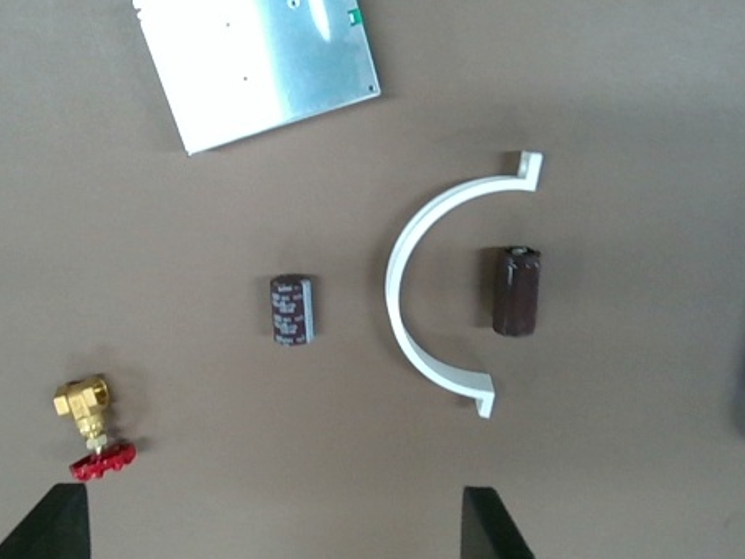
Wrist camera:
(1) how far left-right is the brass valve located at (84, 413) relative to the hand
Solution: 16.8 centimeters to the left
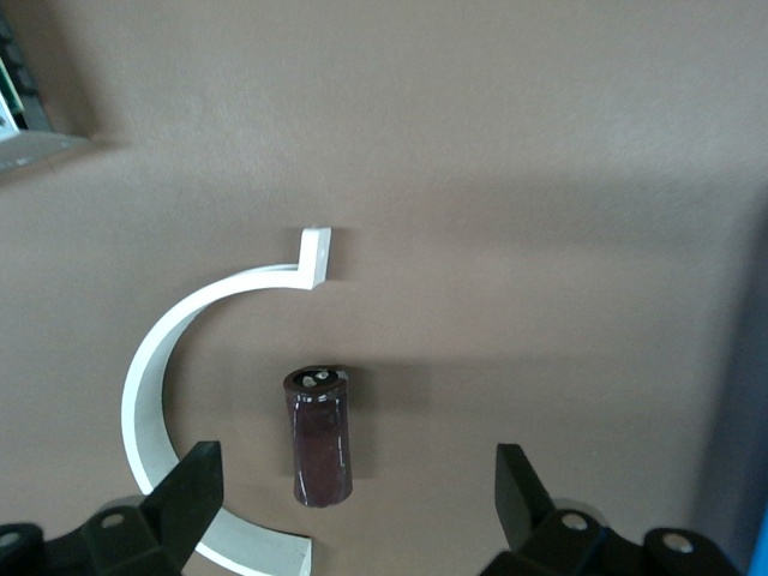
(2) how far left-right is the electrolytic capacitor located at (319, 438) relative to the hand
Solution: 2.1 centimeters to the left
